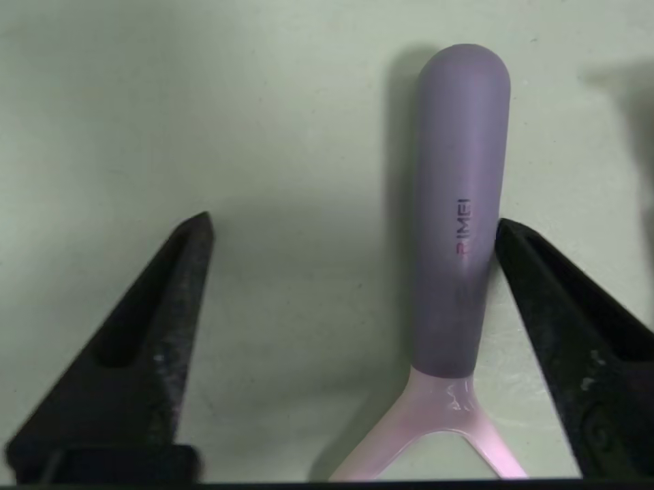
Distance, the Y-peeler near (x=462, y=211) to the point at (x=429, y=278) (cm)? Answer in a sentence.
I'd say 1.9 centimetres.
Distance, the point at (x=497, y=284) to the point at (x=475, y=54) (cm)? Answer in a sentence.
I'd say 6.5 centimetres.
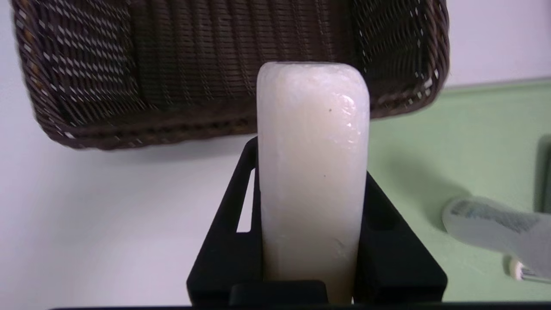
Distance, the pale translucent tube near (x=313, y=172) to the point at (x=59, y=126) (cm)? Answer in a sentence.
I'd say 21.5 centimetres.
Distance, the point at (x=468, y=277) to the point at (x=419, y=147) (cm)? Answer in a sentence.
I'd say 14.0 centimetres.
